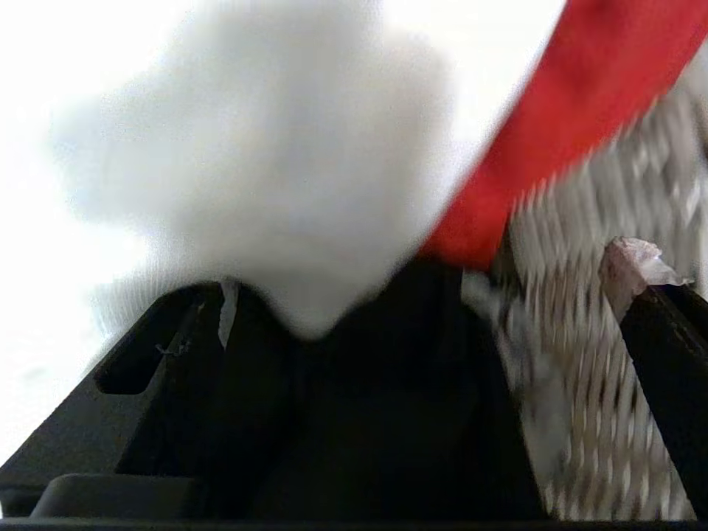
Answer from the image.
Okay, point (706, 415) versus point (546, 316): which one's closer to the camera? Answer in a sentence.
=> The nearer one is point (706, 415).
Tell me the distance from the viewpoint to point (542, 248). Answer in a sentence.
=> That's 203 mm.
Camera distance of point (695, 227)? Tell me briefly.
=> 138 mm from the camera.
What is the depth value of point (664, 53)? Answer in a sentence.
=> Point (664, 53) sits about 113 mm away.
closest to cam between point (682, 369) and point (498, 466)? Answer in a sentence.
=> I'd say point (682, 369).
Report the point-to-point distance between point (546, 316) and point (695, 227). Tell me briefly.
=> Around 77 mm.
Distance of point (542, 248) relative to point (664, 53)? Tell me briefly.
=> Estimated: 101 mm.
